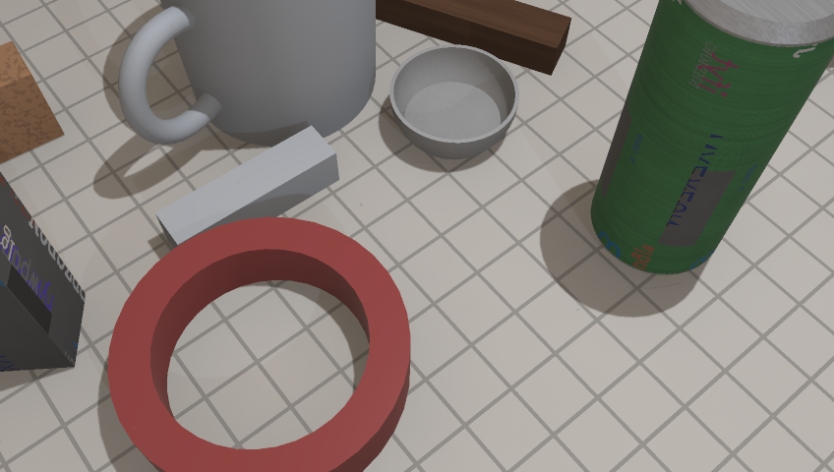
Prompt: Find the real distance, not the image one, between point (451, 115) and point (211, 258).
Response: 12.8 centimetres

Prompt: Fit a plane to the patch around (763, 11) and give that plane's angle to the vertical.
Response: 90°

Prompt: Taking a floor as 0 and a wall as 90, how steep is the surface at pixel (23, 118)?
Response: 90°

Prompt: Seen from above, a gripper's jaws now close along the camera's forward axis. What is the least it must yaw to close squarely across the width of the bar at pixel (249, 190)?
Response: 37°

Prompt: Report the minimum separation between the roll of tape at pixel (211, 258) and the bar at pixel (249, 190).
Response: 0.4 centimetres

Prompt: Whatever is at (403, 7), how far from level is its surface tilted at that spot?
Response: 90°

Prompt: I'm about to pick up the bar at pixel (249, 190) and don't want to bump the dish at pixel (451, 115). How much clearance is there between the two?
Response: 3.1 centimetres

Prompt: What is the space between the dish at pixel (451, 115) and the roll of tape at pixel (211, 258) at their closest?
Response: 5.9 centimetres

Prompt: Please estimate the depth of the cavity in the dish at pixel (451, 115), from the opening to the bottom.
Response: 1.7 centimetres

